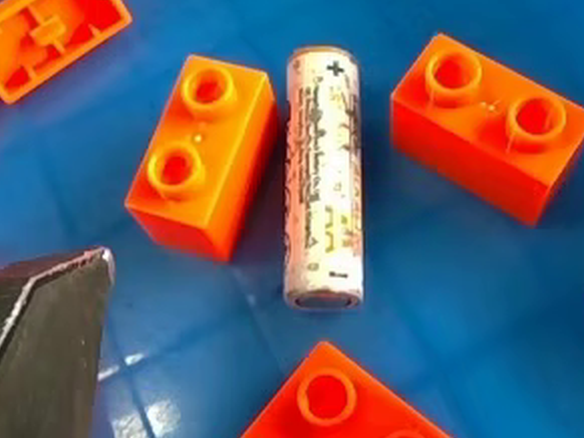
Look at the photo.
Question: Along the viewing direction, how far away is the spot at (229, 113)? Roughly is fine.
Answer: 137 millimeters

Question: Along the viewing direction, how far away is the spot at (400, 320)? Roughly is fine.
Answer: 137 millimeters

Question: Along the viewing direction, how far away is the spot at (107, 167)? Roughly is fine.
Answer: 156 millimeters

